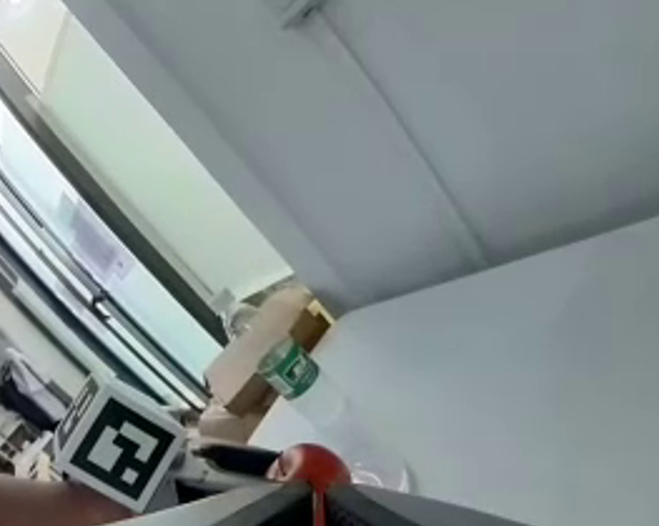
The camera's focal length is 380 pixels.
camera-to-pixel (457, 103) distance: 49.5 centimetres
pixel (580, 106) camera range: 42.5 centimetres
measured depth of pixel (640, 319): 28.2 centimetres
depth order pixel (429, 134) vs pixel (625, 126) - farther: pixel (429, 134)
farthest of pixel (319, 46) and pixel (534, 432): pixel (319, 46)
